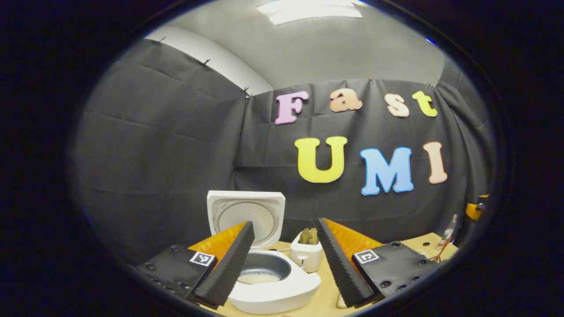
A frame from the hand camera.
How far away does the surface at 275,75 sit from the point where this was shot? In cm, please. ~271.4cm
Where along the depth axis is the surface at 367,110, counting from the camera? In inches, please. ~31.9in
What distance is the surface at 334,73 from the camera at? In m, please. ~2.075m
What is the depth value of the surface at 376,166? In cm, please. ~70.8cm
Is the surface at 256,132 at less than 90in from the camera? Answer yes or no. yes
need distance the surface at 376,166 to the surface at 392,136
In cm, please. ~25.8cm
